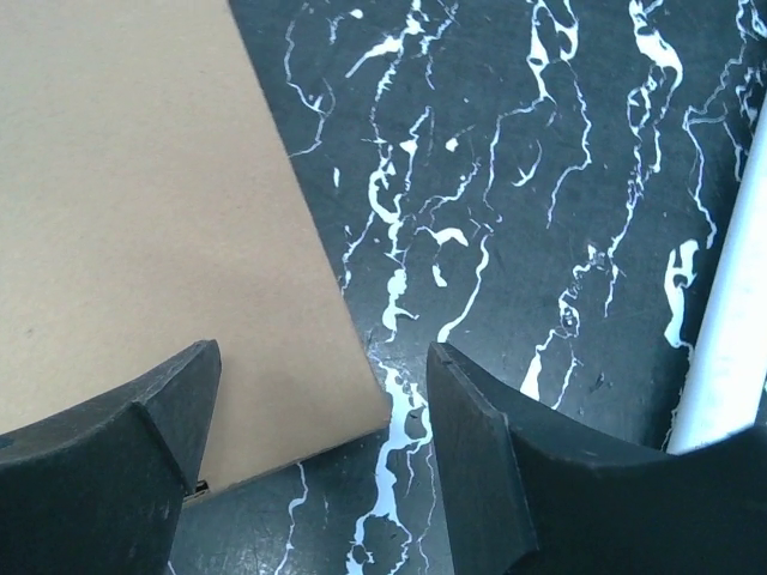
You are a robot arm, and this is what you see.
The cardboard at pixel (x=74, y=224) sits 0.105 metres from the gripper's fingertips.
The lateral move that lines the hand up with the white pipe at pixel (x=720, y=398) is 0.156 metres to the right.
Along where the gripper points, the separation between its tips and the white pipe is 0.014 metres.
